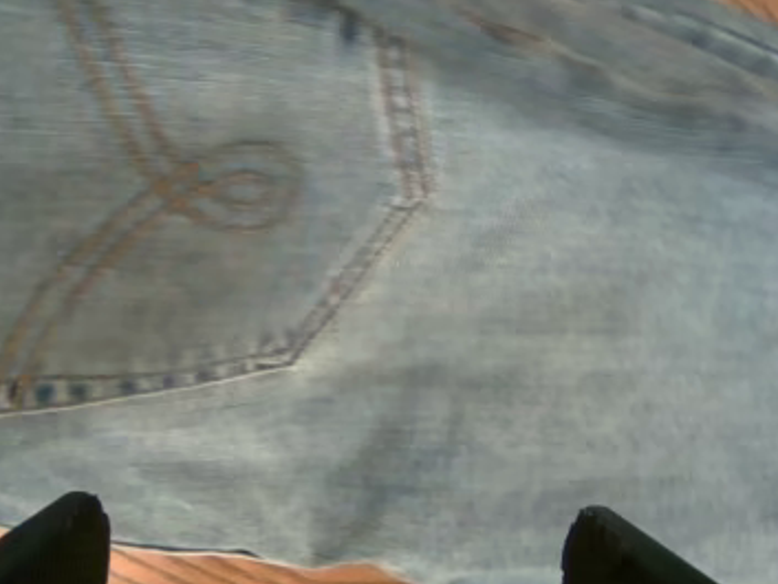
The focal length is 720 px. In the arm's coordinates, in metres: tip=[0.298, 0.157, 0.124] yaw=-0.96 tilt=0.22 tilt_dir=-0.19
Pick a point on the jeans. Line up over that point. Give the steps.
Jeans: pixel (258, 208)
Spot straight below the gripper: (270, 259)
Error right in the picture ≈ -0.003 m
Error up in the picture ≈ 0.017 m
Picture right, in the arm's axes = (cos(yaw), sin(yaw)) = (cos(-0.96), sin(-0.96)) = (0.574, -0.819)
Picture up, in the arm's axes = (-sin(yaw), cos(yaw)) = (0.819, 0.574)
Move = error right × picture right + error up × picture up = -0.003 × (0.574, -0.819) + 0.017 × (0.819, 0.574) = (0.012, 0.012) m
Target = tip + move = (0.298, 0.157) + (0.012, 0.012) = (0.310, 0.169) m
Length of the move = √(0.012² + 0.012²) = 0.017 m
Lined up before the move (within 0.02 m)? 0.017 < 0.02, so yes
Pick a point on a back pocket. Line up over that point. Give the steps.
Back pocket: pixel (126, 170)
Spot straight below the gripper: (270, 259)
Error right in the picture ≈ -0.041 m
Error up in the picture ≈ 0.029 m
Picture right, in the arm's axes = (cos(yaw), sin(yaw)) = (cos(-0.96), sin(-0.96)) = (0.574, -0.819)
Picture up, in the arm's axes = (-sin(yaw), cos(yaw)) = (0.819, 0.574)
Move = error right × picture right + error up × picture up = -0.041 × (0.574, -0.819) + 0.029 × (0.819, 0.574) = (0.000, 0.050) m
Target = tip + move = (0.298, 0.157) + (0.000, 0.050) = (0.298, 0.207) m
Length of the move = √(0.000² + 0.050²) = 0.050 m
Lined up before the move (within 0.02 m)? 0.050 ≥ 0.02, so no
